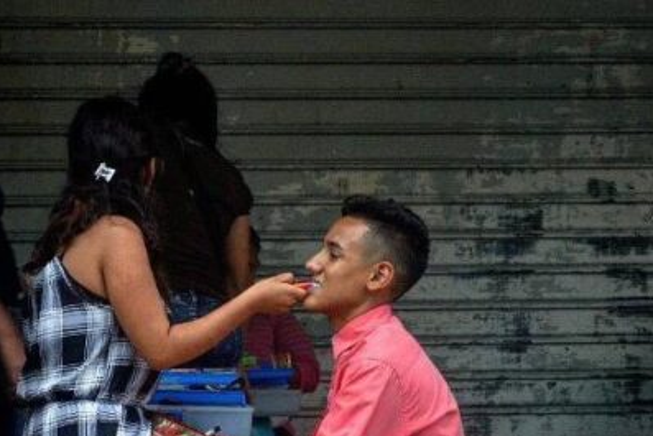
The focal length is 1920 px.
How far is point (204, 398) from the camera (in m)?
5.094
